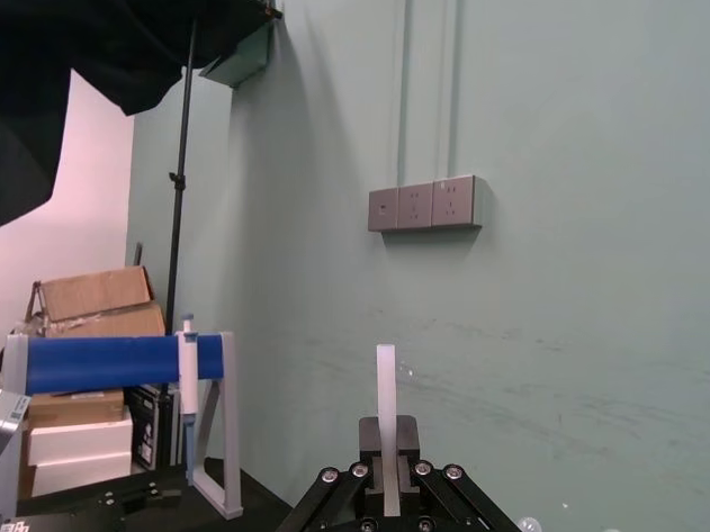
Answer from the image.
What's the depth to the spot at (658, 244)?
Close to 0.582 meters.

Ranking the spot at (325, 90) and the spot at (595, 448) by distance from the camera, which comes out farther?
It would be the spot at (325, 90).

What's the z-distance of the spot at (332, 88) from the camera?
The camera is 1.129 meters from the spot at (332, 88).

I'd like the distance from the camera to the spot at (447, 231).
Approximately 0.841 meters.

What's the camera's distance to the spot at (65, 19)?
1.083 meters or so.

